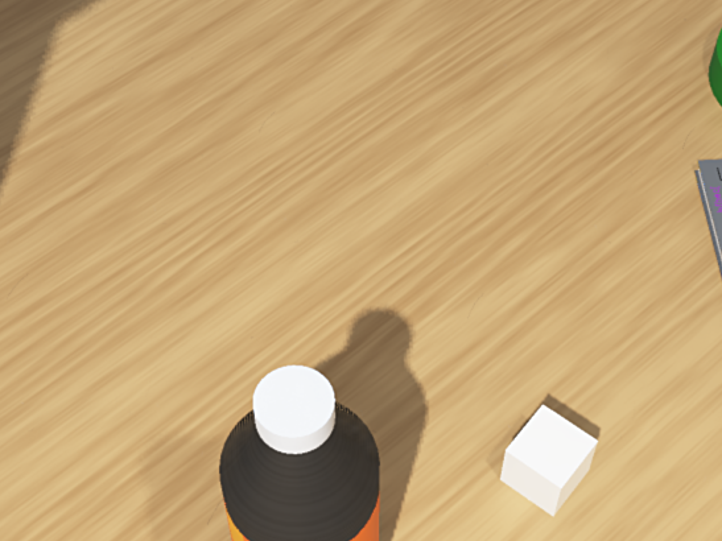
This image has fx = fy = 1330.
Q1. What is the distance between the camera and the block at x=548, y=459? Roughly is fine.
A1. 635 mm

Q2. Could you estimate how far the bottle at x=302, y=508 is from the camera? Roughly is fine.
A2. 510 mm

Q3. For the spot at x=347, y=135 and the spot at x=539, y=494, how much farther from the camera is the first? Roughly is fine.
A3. 145 mm

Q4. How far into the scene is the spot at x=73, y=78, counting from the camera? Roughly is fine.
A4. 818 mm

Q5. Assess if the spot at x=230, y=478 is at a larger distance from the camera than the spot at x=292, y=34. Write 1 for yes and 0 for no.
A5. 0

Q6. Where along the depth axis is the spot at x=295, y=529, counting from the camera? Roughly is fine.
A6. 514 mm

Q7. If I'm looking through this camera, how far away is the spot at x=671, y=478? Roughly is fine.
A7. 664 mm

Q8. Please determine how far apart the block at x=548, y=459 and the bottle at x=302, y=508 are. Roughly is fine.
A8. 167 mm

